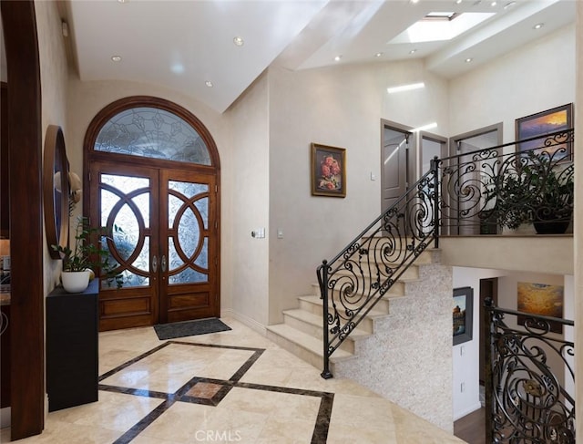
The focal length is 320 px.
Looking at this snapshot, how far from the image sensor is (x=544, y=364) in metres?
2.13

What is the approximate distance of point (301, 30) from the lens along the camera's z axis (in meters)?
3.40

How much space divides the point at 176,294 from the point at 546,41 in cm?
708

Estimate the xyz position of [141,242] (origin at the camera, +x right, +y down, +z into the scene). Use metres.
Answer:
(-2.22, 0.30, 4.72)

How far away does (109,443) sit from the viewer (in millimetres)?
2082

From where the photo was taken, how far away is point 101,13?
3193 mm

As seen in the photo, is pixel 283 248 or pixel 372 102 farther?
pixel 372 102

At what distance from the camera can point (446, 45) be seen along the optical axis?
5.65 metres

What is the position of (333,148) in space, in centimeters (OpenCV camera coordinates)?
(64, -111, 478)

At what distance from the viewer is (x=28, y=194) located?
2.10 meters

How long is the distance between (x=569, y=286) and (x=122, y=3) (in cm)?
706

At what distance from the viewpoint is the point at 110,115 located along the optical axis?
4551 mm

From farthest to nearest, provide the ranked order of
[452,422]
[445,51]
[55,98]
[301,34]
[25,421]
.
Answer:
[445,51] → [452,422] → [301,34] → [55,98] → [25,421]

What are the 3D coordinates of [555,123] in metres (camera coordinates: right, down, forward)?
(4.10, -1.53, 4.95)

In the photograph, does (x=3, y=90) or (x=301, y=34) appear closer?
(x=3, y=90)

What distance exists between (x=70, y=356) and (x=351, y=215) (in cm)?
381

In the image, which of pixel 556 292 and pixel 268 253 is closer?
pixel 268 253

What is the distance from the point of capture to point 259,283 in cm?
448

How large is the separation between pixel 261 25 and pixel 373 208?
10.1 feet

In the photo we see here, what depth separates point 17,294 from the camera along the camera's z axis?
2074 millimetres

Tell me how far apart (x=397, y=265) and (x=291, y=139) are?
221cm

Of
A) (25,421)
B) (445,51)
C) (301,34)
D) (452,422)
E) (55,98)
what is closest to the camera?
(25,421)

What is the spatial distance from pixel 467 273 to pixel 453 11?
4.25m
